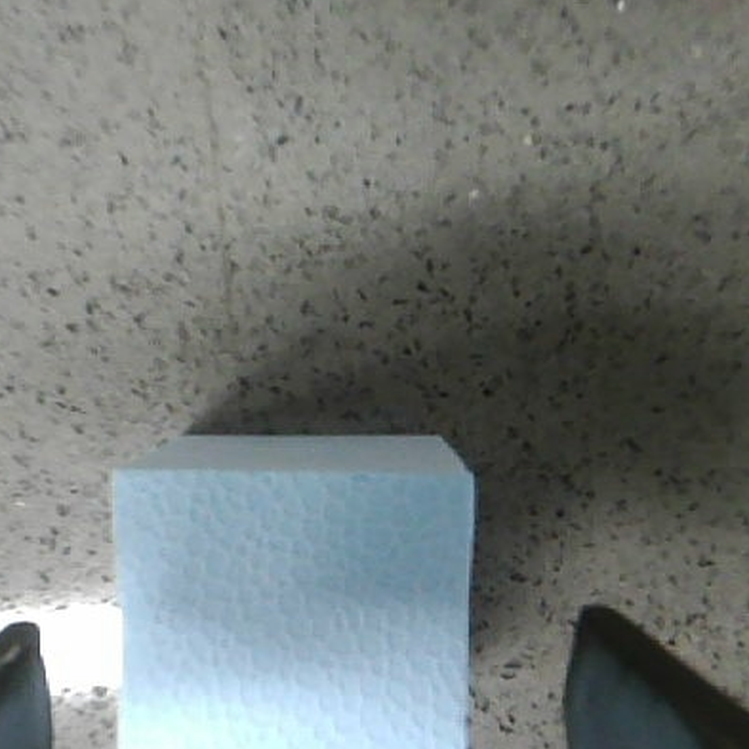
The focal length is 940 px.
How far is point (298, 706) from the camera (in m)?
0.157
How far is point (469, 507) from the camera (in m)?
0.155
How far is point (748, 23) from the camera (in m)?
0.203
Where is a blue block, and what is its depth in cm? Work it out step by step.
Position in the image: (296, 566)
Endpoints: (124, 636), (467, 636)
Size in the image = 467 − 124 = 343 px
True size ≈ 5.7 cm
Distance = focal length × true size ÷ size in the image = 940 × 5.7 ÷ 343 = 15.6 cm
